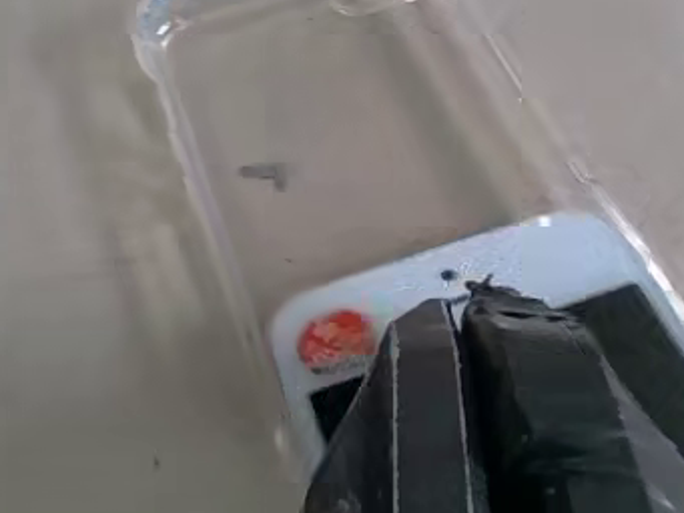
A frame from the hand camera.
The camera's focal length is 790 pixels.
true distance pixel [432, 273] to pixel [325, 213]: 0.021 metres
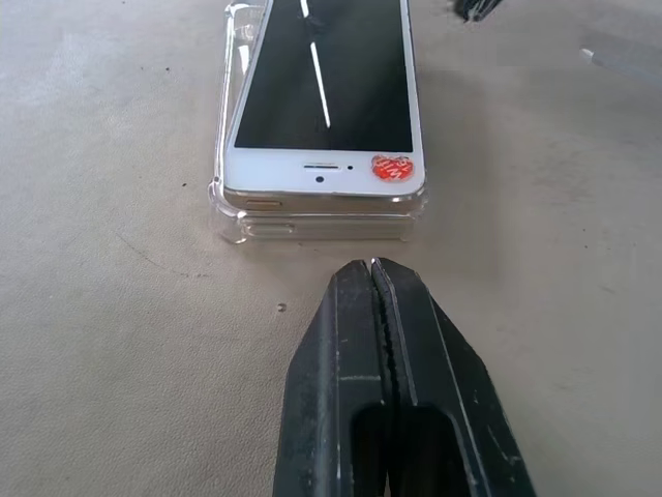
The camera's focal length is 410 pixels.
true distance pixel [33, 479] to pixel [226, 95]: 0.120 metres
